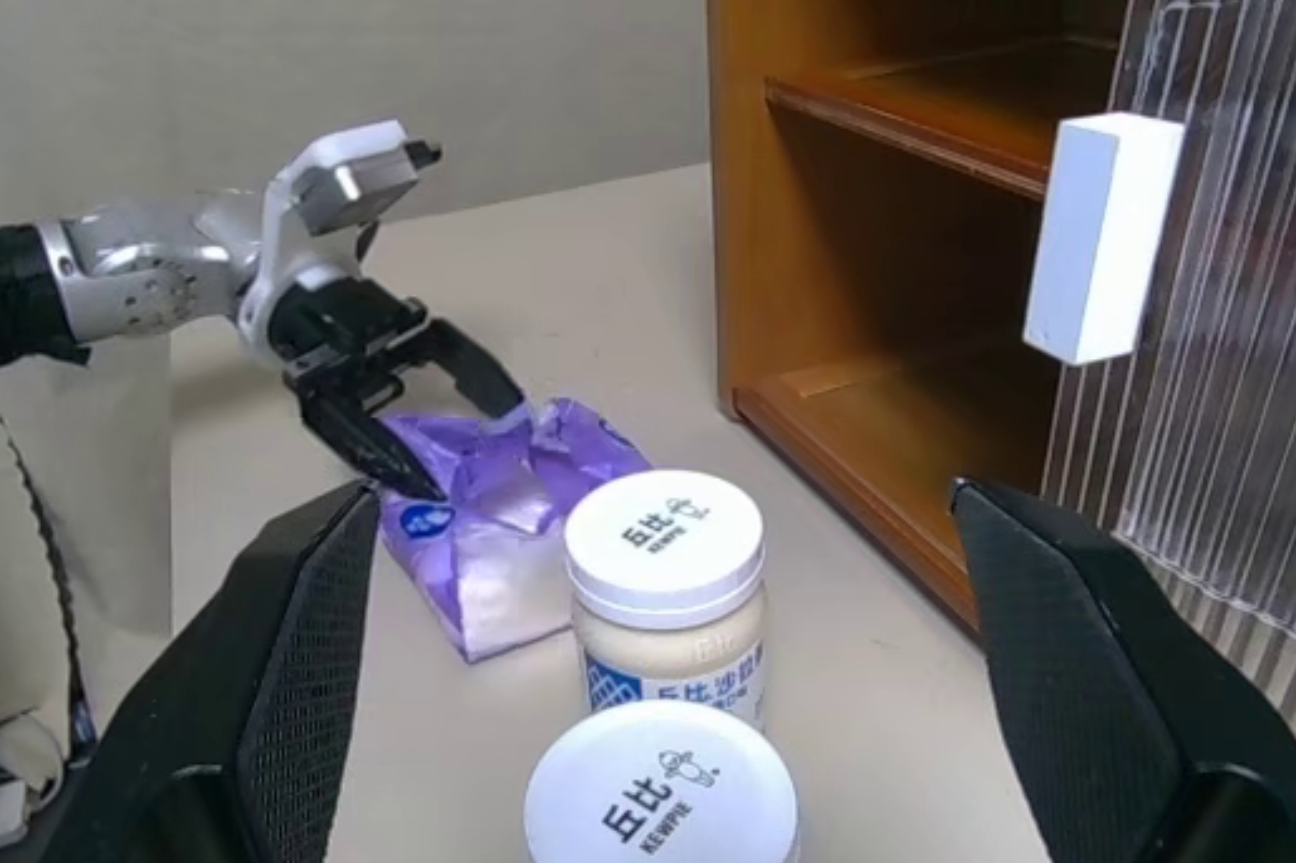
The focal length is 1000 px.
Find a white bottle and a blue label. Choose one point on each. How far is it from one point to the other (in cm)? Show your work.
White bottle: at (663, 544), depth ≈ 25.2 cm
Blue label: at (424, 519), depth ≈ 38.3 cm
Gap across the image ≈ 8.2 cm
Depth gap = 38.3 − 25.2 = 13.1 cm
Total distance = √(gap across the image² + depth gap²) = √(8.2² + 13.1²) = 15.5 cm
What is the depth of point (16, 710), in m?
1.10
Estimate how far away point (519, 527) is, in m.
0.35
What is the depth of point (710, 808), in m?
0.19
